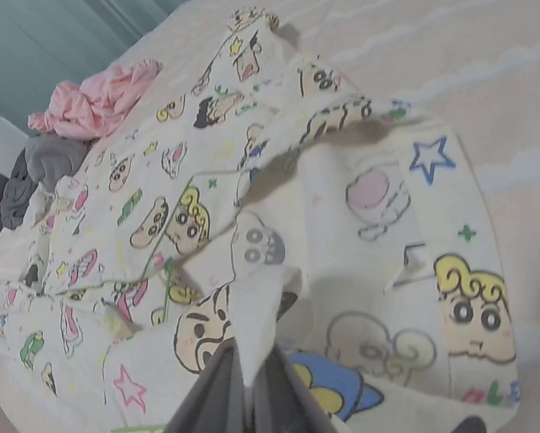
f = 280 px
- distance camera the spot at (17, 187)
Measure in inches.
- Approximately 24.5 in
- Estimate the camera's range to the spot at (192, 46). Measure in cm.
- Approximately 48.8 cm
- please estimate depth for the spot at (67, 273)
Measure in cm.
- Approximately 27.9 cm
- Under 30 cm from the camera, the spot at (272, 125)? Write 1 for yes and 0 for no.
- 1
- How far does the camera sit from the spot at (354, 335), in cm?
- Approximately 10.9 cm
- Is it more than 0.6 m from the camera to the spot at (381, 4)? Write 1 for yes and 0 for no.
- 0
